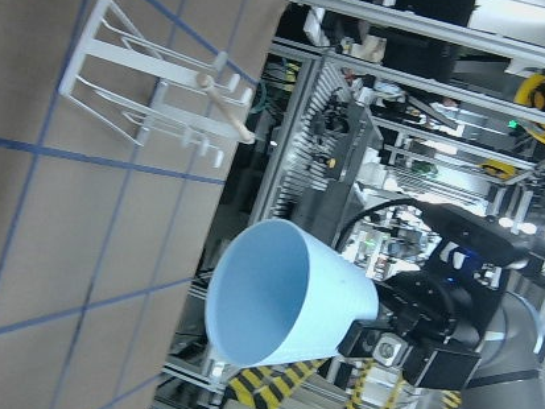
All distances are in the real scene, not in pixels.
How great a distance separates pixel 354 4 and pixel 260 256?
3.749 feet

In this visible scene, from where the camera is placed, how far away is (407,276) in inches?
17.16

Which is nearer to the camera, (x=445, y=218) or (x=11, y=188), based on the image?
(x=445, y=218)

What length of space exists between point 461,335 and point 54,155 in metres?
0.577

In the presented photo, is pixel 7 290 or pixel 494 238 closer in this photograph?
pixel 494 238

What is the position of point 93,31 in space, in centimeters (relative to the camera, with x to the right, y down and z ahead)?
(-22.0, -21.3, 77.1)

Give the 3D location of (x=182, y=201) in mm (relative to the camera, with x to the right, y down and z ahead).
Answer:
(-180, -6, 1246)

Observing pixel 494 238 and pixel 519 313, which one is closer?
pixel 494 238

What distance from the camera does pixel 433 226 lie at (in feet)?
1.514

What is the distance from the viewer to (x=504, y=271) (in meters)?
0.421

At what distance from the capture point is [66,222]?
869 millimetres

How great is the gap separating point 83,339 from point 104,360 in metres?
0.125

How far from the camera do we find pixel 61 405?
1025 millimetres

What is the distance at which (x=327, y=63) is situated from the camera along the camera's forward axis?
2.084 m

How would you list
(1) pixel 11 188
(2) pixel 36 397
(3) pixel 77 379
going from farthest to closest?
1. (3) pixel 77 379
2. (2) pixel 36 397
3. (1) pixel 11 188

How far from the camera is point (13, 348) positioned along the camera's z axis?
2.759 feet

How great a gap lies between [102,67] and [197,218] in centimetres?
57.1

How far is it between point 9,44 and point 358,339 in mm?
494

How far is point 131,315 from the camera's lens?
118.0 centimetres

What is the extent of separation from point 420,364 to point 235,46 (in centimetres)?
97.4

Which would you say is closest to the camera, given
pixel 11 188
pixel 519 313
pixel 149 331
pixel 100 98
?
pixel 519 313

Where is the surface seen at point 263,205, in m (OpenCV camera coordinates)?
(-0.030, 0.002, 2.055)

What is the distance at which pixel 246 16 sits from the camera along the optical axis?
4.078ft
